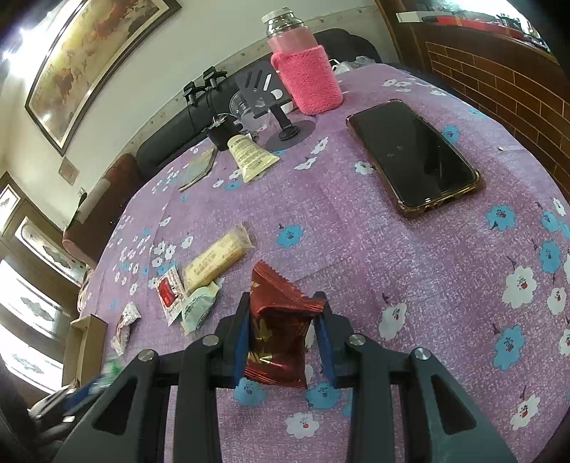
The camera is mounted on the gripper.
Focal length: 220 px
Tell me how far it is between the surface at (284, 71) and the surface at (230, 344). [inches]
12.5

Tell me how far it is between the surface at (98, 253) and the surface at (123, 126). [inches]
42.8

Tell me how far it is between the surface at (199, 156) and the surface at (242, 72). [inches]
9.8

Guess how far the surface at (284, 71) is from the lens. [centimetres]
23.6

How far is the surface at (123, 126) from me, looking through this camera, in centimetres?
129.9

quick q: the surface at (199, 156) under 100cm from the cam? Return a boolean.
True

